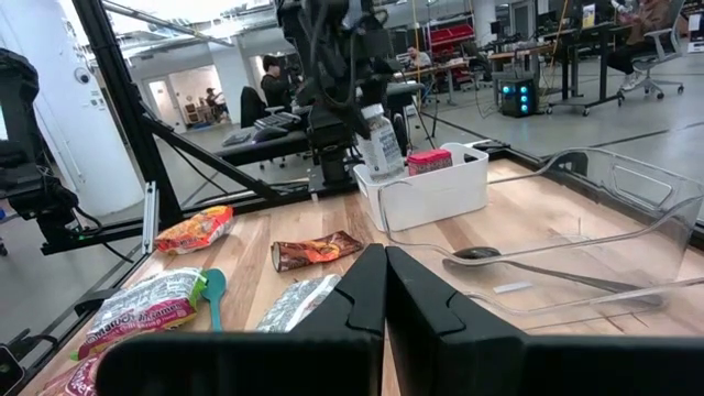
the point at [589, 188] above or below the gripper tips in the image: above
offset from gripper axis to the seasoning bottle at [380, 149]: 29 millimetres right; 58 millimetres down
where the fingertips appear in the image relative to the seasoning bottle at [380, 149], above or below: below
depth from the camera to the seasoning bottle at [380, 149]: 522 millimetres
